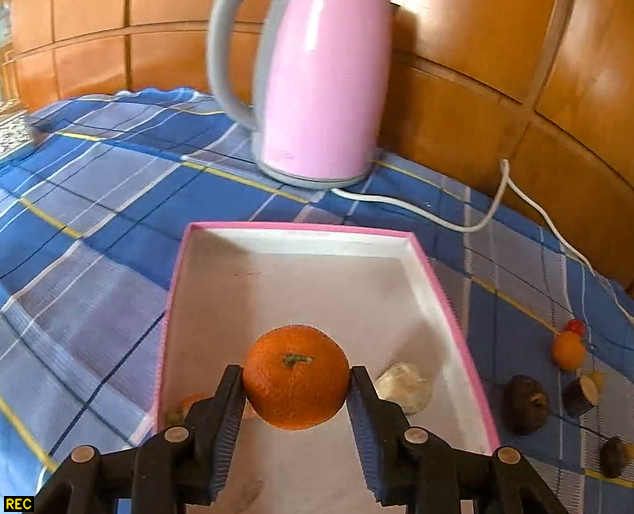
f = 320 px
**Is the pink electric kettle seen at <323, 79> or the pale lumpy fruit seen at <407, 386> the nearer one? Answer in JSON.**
{"answer": "pale lumpy fruit"}

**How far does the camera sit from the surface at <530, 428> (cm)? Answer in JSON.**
{"answer_cm": 17.1}

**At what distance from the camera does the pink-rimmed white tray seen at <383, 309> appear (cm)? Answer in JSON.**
{"answer_cm": 23.6}

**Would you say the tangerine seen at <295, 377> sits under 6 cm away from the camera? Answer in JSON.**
{"answer": false}

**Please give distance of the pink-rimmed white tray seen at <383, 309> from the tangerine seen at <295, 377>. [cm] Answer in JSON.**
{"answer_cm": 15.3}

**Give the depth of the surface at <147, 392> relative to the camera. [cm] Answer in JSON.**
{"answer_cm": 15.7}

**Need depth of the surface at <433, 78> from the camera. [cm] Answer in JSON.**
{"answer_cm": 38.2}

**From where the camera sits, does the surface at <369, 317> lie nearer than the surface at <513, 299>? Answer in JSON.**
{"answer": true}

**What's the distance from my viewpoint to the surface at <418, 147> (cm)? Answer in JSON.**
{"answer_cm": 45.3}

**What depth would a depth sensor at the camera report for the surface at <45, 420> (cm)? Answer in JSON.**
{"answer_cm": 12.2}

